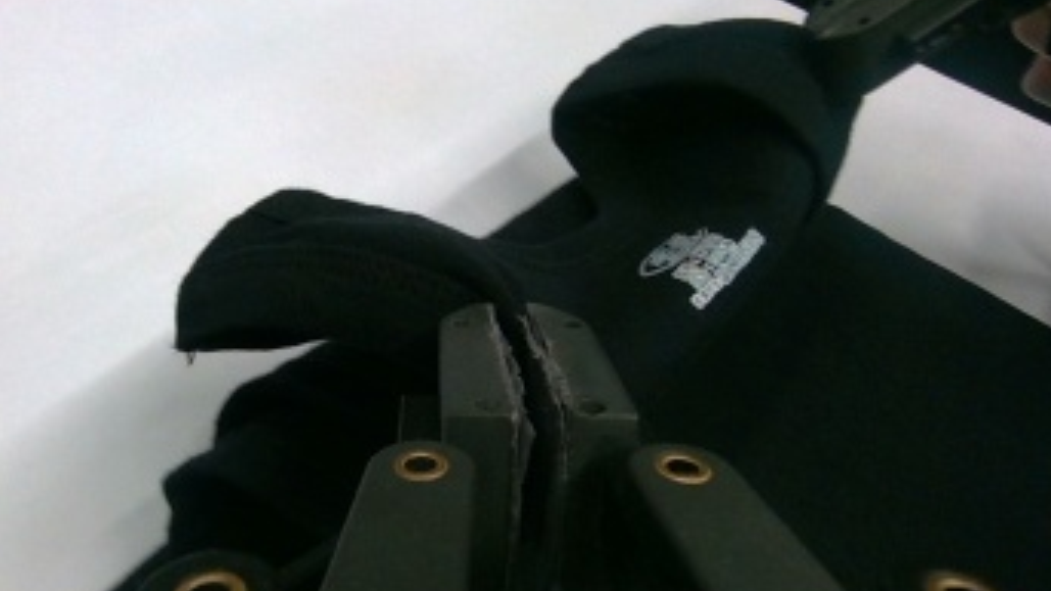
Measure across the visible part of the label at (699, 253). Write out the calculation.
Real size ≈ 1.8 cm
Opposite edges: (679, 233), (729, 283)
Size in pixels = sqrt((729 - 679)^2 + (283 - 233)^2) = 71 px
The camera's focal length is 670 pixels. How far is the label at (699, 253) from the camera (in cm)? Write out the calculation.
Depth = focal length * real size / size in pixels = 670 * 1.8 / 71 = 17.0 cm
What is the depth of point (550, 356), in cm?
9.4
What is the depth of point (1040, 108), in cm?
46.6
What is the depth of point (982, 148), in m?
0.405
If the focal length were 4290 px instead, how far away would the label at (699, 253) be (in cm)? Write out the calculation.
Depth = focal length * real size / size in pixels = 4290 * 1.8 / 71 = 108.8 cm
